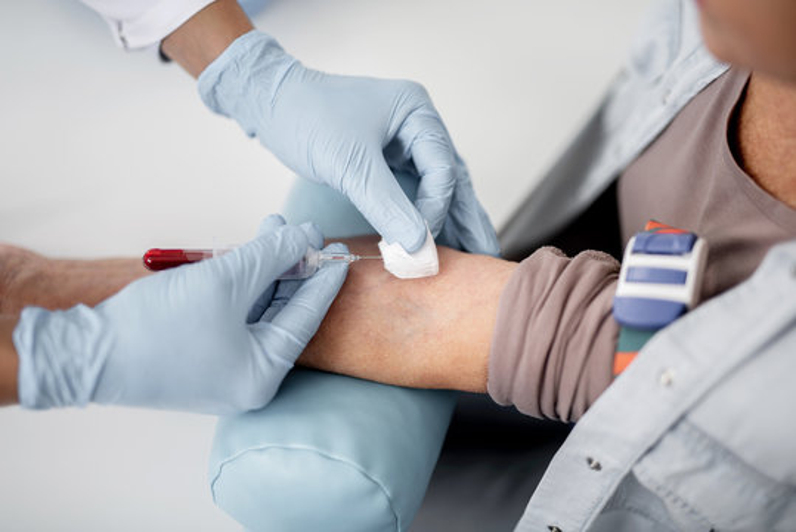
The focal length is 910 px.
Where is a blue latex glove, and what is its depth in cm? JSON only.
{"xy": [182, 333], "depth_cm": 52.2}
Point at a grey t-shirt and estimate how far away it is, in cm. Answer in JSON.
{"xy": [582, 285], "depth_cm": 53.8}
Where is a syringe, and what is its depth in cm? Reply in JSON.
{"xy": [291, 274], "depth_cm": 59.2}
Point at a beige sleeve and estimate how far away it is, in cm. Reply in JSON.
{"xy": [554, 334], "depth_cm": 52.8}
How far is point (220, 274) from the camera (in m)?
0.54
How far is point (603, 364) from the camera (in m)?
0.51
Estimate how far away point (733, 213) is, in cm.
56.2
